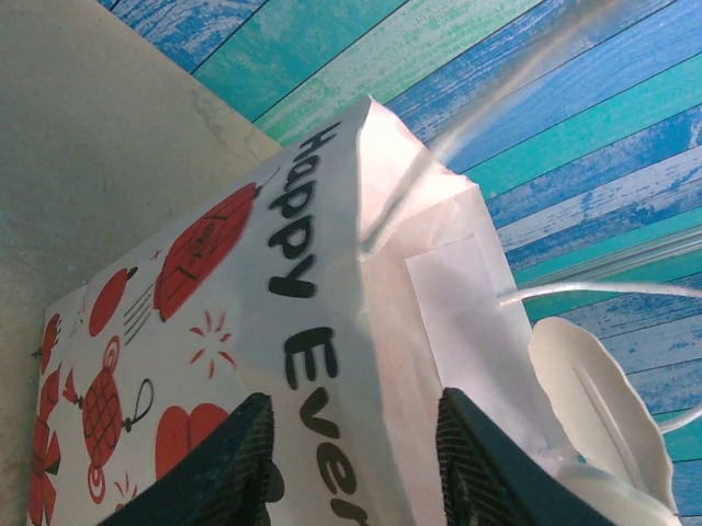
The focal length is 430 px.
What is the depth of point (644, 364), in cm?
83.2
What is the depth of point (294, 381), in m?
0.113
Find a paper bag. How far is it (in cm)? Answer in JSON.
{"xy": [255, 296], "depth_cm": 12.9}
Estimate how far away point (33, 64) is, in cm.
33.3
